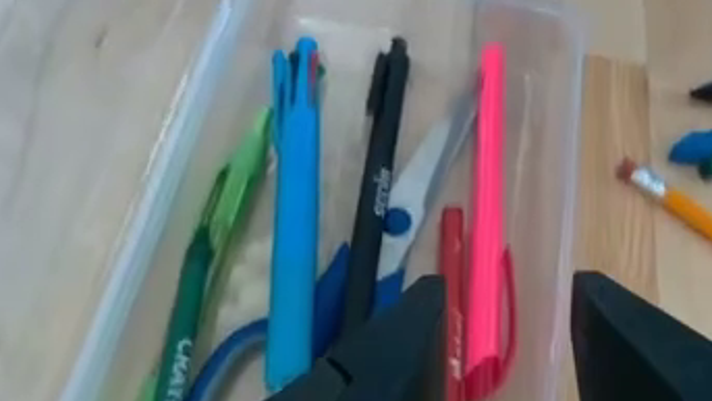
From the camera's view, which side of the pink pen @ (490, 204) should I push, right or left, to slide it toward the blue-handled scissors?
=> Right.
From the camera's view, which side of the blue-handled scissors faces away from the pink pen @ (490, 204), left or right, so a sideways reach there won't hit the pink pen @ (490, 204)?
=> Left.
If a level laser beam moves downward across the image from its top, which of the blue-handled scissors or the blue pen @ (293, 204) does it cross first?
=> The blue pen.
